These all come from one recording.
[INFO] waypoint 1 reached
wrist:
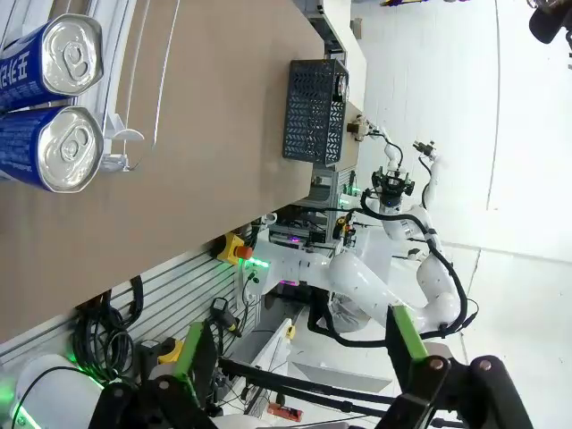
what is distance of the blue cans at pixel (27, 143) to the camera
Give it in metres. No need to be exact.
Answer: 0.13m.
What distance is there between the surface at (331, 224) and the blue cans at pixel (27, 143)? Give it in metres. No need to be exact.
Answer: 2.84m.
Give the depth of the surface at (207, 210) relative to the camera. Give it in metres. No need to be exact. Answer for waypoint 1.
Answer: 0.58m.
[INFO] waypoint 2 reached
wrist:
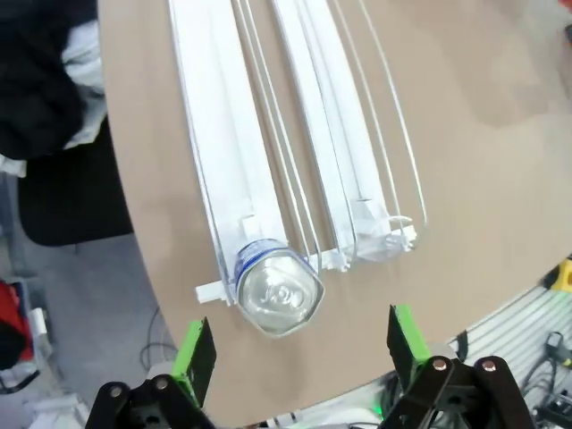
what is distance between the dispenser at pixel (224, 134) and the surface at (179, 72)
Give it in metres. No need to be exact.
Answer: 0.09m.
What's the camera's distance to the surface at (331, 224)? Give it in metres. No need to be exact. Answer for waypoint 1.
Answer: 2.93m.
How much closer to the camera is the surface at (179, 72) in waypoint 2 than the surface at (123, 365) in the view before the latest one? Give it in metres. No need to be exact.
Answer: 0.23m.
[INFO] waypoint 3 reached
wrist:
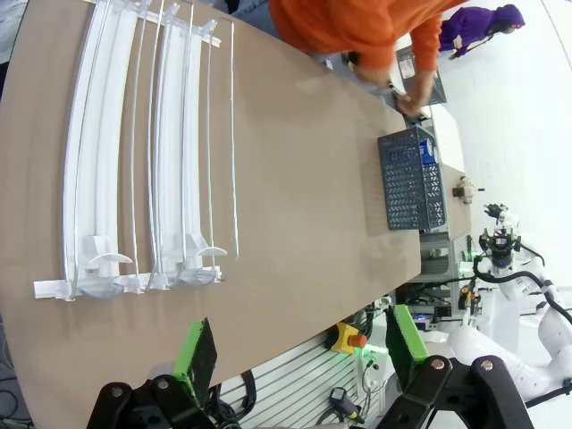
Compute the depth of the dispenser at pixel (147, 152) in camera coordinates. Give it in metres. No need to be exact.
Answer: 0.37m.
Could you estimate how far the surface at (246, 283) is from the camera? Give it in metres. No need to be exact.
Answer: 0.48m.
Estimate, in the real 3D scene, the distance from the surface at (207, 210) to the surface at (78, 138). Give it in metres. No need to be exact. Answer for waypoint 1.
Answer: 0.42m.
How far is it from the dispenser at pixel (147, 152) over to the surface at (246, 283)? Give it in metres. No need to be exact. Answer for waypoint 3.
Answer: 0.24m.
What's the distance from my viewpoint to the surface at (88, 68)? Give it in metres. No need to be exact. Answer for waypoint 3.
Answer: 0.30m.
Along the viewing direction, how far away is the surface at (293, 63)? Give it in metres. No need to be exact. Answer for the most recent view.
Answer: 0.62m.
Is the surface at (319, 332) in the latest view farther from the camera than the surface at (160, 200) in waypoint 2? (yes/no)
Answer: Yes.
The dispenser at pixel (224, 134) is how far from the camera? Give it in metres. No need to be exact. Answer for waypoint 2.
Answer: 0.31m.
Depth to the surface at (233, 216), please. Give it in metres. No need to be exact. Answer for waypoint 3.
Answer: 0.47m.
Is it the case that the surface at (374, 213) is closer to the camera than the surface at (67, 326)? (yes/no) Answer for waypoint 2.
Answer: Yes.
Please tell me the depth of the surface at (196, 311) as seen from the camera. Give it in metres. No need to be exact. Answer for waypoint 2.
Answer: 0.32m.
